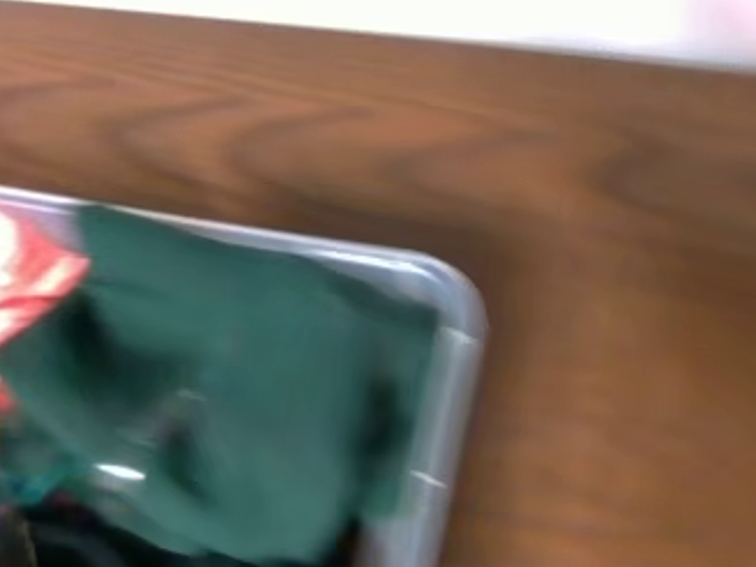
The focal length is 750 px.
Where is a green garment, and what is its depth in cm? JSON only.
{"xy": [213, 379], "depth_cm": 30.2}
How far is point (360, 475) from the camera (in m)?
0.282
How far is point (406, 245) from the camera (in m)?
0.463
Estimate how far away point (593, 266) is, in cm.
44.4
